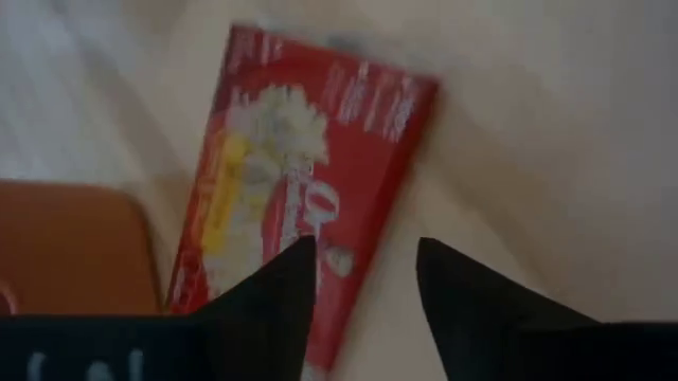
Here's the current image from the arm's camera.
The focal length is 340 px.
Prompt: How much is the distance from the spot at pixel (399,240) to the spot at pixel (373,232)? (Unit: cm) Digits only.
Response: 1.4

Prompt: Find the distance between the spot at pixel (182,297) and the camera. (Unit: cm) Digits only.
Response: 18.2

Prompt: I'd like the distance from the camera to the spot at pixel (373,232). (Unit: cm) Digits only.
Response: 13.6

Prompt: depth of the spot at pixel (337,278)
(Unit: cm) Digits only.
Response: 14.1

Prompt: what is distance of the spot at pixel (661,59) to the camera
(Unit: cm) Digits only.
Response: 10.1

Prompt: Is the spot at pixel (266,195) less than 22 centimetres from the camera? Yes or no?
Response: Yes

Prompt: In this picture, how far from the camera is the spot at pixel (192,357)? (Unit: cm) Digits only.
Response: 3.4

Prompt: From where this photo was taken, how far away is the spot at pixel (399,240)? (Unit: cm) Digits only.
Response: 14.2

